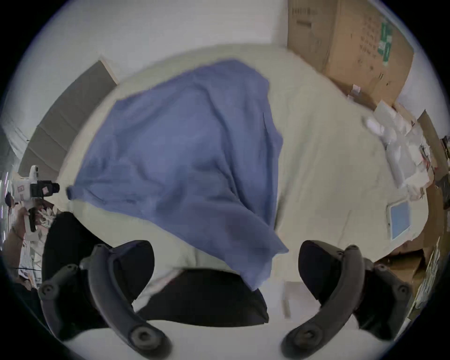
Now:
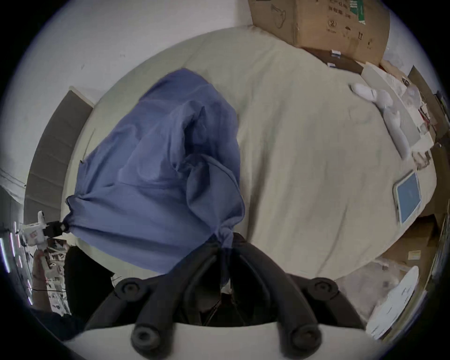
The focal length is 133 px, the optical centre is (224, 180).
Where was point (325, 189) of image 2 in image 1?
[333, 193]
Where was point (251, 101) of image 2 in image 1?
[282, 116]
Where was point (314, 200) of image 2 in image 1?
[324, 199]
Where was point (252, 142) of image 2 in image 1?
[280, 147]
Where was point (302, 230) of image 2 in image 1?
[314, 222]
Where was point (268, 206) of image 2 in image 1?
[289, 197]
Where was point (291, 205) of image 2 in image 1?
[307, 200]
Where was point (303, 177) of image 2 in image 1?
[317, 180]
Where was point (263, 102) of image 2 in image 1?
[291, 119]
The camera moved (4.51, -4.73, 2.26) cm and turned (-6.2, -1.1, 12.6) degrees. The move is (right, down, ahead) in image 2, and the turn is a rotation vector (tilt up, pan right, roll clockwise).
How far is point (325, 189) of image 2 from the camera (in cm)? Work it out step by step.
In image 1: (333, 193)
Lens distortion: too large to triangulate
Depth ≈ 14.1 cm
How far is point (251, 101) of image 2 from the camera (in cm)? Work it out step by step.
In image 1: (282, 116)
Lens distortion: too large to triangulate
Depth ≈ 20.7 cm
